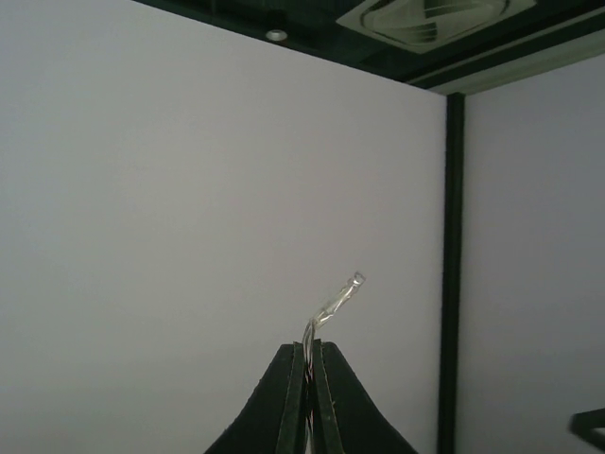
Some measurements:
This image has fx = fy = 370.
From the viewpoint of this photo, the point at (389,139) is 732 mm away.
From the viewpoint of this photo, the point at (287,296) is 610 mm away.
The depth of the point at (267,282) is 588 mm.
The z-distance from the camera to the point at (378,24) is 2781 mm.
